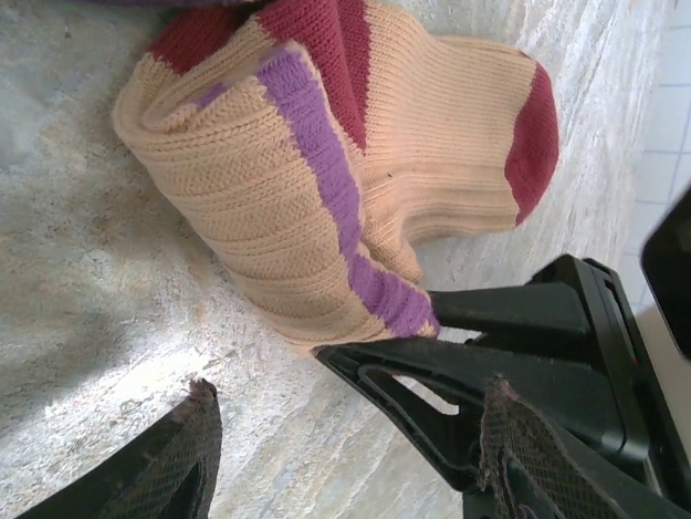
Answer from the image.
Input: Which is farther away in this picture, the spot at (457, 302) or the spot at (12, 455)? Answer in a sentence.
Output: Between the spot at (457, 302) and the spot at (12, 455), the one lying at greater depth is the spot at (457, 302).
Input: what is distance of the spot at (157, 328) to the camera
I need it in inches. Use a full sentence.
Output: The distance from the camera to the spot at (157, 328) comes out to 4.4 inches.
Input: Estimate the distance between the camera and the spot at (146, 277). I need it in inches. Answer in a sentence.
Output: In camera coordinates, the spot at (146, 277) has a depth of 4.2 inches.
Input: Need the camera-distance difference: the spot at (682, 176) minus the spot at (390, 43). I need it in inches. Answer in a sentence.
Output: Relative to the spot at (390, 43), the spot at (682, 176) is further back by 15.5 inches.
